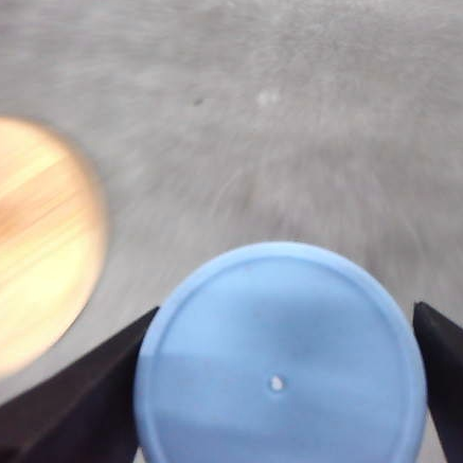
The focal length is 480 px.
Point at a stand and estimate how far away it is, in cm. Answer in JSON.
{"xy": [9, 251], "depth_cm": 25.7}
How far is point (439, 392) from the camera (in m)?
0.10
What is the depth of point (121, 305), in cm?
25.8
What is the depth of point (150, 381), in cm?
9.3
